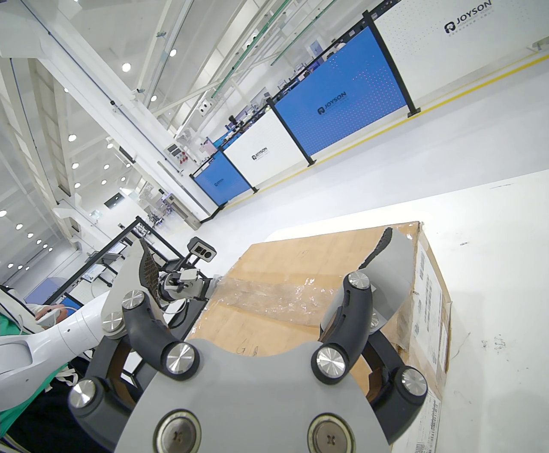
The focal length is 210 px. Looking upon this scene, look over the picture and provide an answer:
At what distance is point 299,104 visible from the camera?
283.9 centimetres

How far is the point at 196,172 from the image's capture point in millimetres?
4580

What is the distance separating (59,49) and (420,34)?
15.623 feet

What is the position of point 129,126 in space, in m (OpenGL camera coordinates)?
(-2.500, 1.768, -3.680)

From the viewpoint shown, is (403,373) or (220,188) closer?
(403,373)

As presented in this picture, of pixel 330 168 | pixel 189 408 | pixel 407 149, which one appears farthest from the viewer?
pixel 330 168

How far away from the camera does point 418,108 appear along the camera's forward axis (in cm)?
225.9

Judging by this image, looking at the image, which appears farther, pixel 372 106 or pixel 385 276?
pixel 372 106

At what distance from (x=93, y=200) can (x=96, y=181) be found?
501mm

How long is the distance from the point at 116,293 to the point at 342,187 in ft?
7.32

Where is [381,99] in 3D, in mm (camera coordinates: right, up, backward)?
(1393, 1483, -2359)

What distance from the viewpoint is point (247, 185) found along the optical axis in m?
4.28

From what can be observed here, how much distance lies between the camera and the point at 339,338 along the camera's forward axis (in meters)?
0.06

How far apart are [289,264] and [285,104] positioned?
10.385ft

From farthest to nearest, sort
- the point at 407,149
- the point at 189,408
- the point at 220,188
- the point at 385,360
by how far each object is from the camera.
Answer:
the point at 220,188 → the point at 407,149 → the point at 385,360 → the point at 189,408

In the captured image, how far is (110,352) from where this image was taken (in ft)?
0.23

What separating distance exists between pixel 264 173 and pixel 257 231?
1.66 m

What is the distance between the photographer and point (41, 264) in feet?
15.59

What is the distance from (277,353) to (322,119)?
124.69 inches

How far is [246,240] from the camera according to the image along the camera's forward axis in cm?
269.3

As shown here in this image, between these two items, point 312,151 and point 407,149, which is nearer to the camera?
point 407,149

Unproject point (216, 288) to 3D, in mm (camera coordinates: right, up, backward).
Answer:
(-103, -136, -431)

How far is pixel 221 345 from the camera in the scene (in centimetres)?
29.2
